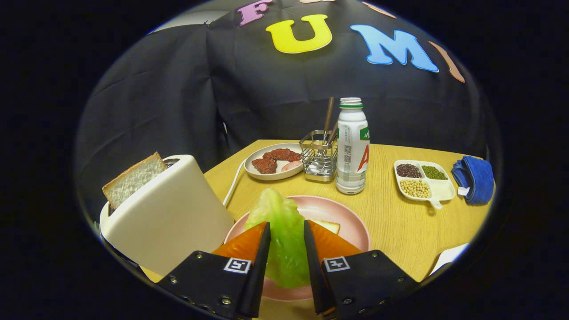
<question>I want to know how far the point at (240, 114) is from the camera. Reply in plain English.</question>
<answer>Roughly 72.0cm from the viewpoint.</answer>
<question>I want to know how far the cream toaster at (171, 213) is from the camera. Reply in plain English.</question>
<answer>Roughly 12.0cm from the viewpoint.</answer>
<question>I want to know how far the wooden table at (399, 222) is from the camera. Reply in plain English.</question>
<answer>Roughly 17.2cm from the viewpoint.</answer>
<question>I want to know how far the point at (262, 68) is from the camera. Reply in plain English.</question>
<answer>Roughly 52.0cm from the viewpoint.</answer>
